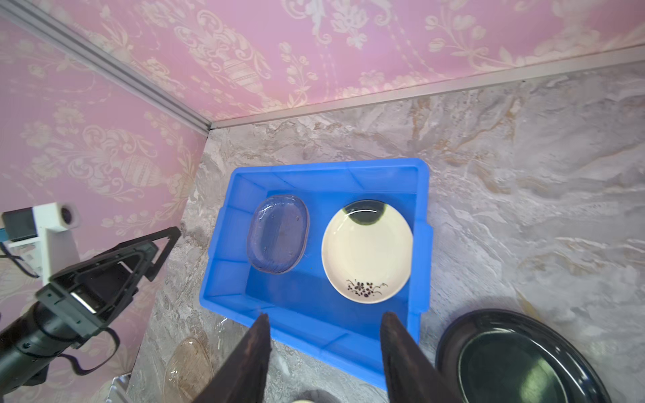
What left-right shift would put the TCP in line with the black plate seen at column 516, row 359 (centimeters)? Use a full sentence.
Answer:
To line the gripper up with the black plate seen at column 516, row 359, it needs to move 22.1 centimeters to the right.
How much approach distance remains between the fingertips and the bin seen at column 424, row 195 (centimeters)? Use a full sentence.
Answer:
The along-axis distance from the fingertips to the bin seen at column 424, row 195 works out to 17.9 centimeters.
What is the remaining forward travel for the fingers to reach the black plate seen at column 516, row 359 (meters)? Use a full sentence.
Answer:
The fingertips would come level with the black plate seen at column 516, row 359 after a forward move of 0.093 meters.
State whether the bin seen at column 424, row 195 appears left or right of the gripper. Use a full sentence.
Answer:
To bring the tool in line with the bin seen at column 424, row 195, nudge it right.
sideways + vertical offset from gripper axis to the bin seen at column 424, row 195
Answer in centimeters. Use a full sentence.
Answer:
Move the gripper 11.8 centimeters to the right and 2.9 centimeters down.
